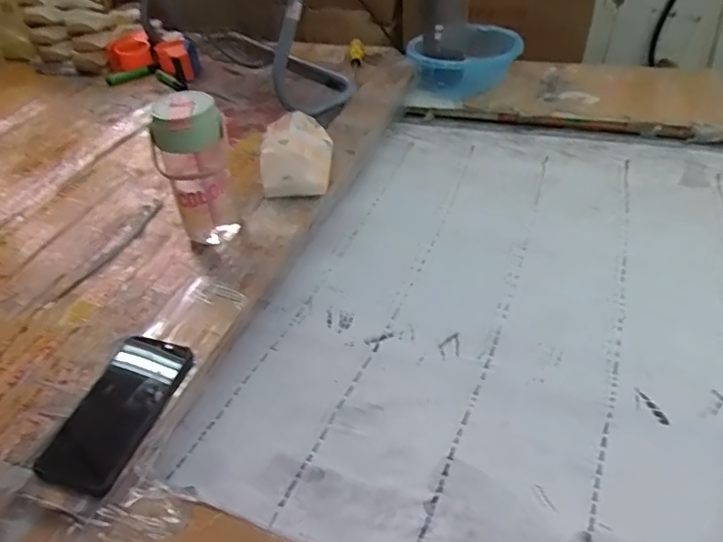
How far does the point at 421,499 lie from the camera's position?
1.589 ft

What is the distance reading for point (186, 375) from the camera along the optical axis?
0.545 metres

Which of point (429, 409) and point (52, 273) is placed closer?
point (429, 409)

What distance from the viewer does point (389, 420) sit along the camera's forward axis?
557 mm

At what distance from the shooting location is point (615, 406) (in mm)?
554

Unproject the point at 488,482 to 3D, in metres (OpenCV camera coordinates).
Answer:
(0.117, 0.197, 0.495)

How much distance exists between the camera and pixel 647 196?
83.6 cm

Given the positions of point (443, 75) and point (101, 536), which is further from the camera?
point (443, 75)

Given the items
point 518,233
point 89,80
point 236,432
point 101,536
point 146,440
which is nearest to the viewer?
point 101,536

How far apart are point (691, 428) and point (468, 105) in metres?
0.722

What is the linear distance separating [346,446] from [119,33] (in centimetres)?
119.4

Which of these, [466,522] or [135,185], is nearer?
[466,522]

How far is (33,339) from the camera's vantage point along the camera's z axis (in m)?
0.603

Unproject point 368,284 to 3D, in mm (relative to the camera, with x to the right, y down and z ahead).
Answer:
(8, 19, 724)

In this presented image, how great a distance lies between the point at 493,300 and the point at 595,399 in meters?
0.173

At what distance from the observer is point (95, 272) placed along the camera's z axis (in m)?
0.697

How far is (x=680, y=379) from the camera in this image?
577 millimetres

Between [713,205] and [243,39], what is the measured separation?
100.4 centimetres

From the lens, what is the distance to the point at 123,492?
1.492 feet

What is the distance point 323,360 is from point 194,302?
17.0 centimetres

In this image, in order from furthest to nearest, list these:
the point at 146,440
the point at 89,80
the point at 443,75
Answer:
the point at 89,80 > the point at 443,75 > the point at 146,440

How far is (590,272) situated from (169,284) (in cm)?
54.3

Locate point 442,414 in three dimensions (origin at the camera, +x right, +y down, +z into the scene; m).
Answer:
(0.083, 0.150, 0.556)
